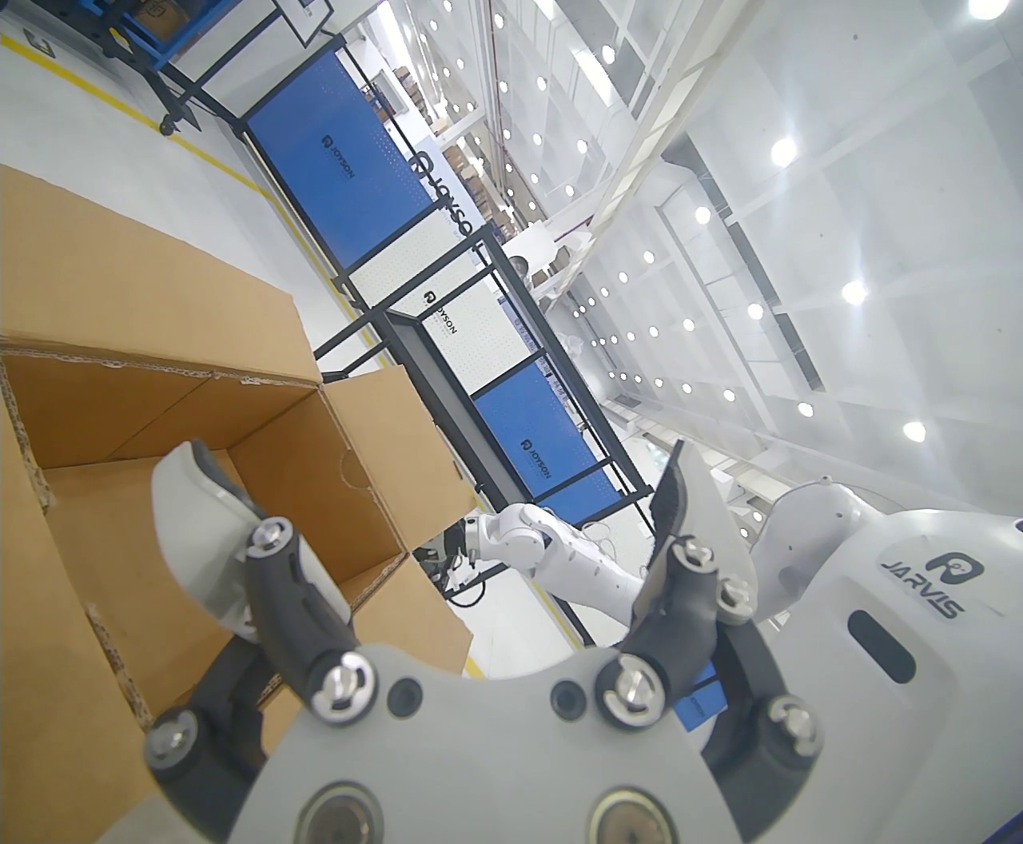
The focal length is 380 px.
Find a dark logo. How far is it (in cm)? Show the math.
Pixel: (336, 153)
Edge pixels: (324, 136), (351, 178)
Span in the image = √((351 − 324)² + (178 − 136)²) = 50 px
True span ≈ 38.3 cm
Depth = focal length × true span ÷ span in the image = 380 × 38.3 ÷ 50 = 291.1 cm
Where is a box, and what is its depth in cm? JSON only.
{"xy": [137, 344], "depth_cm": 24.4}
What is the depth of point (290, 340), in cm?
42.4
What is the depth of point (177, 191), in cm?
174.2
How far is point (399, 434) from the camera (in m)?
0.497
